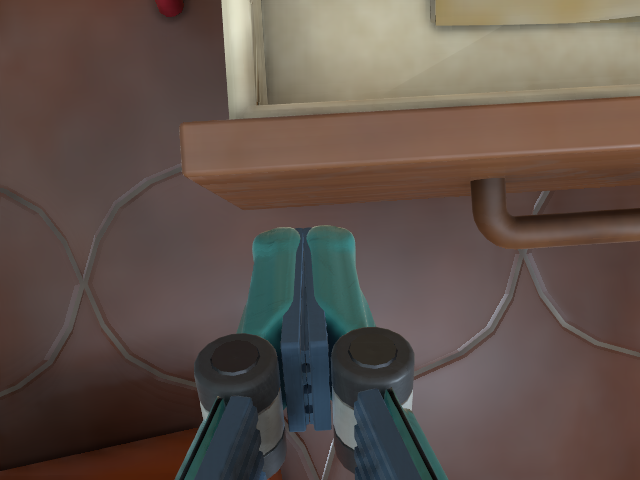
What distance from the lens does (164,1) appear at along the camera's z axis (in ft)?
1.457

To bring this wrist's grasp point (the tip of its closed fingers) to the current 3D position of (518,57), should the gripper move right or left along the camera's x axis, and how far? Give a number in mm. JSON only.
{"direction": "right", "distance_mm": 134}

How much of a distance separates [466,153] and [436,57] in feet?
0.678

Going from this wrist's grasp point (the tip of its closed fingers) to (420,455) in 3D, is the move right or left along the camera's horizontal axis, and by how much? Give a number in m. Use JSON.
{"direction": "right", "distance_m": 0.018}

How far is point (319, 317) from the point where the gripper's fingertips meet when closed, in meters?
0.026

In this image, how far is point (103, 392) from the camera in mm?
466

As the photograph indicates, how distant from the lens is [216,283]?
47.0 centimetres

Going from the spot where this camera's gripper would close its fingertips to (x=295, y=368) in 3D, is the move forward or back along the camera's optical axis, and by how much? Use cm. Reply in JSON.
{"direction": "back", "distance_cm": 2.9}

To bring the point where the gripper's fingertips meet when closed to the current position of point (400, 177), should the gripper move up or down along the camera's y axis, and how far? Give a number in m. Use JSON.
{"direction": "up", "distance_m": 0.039}

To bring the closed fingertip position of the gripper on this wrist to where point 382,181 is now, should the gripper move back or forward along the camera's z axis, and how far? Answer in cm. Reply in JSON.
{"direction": "forward", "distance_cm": 10.5}

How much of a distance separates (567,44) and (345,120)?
26.0 cm

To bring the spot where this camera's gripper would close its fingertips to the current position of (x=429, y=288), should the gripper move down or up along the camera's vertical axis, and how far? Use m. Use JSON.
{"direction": "down", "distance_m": 0.027}

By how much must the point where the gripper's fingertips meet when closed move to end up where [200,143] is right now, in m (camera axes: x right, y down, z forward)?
(-0.035, -0.045, 0.045)

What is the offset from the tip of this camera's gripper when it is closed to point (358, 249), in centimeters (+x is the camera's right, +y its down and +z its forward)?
(3.6, -0.6, 34.0)

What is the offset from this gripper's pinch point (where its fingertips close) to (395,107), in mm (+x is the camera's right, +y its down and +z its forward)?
(32, -65, 80)

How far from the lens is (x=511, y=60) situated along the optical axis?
37.0 centimetres

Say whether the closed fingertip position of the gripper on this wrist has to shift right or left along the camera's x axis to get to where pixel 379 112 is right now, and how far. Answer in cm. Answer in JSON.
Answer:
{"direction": "right", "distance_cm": 2.3}

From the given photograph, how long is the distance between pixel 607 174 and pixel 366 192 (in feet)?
0.397

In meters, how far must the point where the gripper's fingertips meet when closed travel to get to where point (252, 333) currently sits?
0.030

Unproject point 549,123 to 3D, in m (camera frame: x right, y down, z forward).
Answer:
(0.076, -0.038, 0.186)
